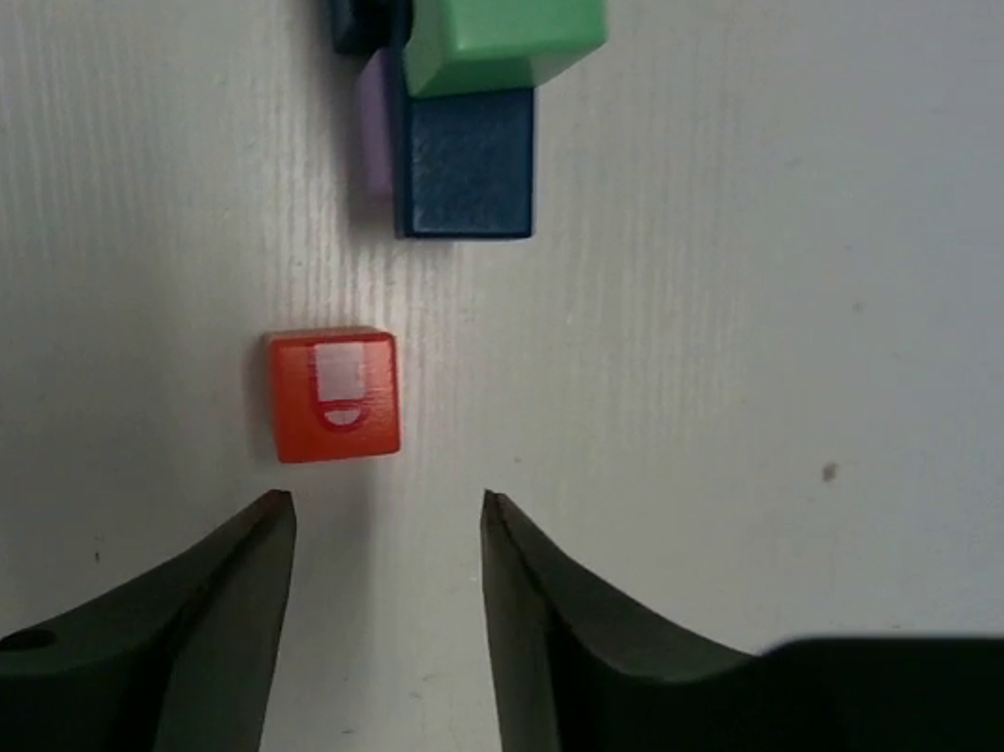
Split the photo with one vertical cut so the green block at (494, 29) and the red block at (334, 389) land in different parts: is the red block at (334, 389) in the left or right part? left
After applying np.flipud to the image, which would appear higher, the blue block at (464, 150) or the red block at (334, 389)? the red block
To centre the red block at (334, 389) in the photo, should the camera be panned left or right? left
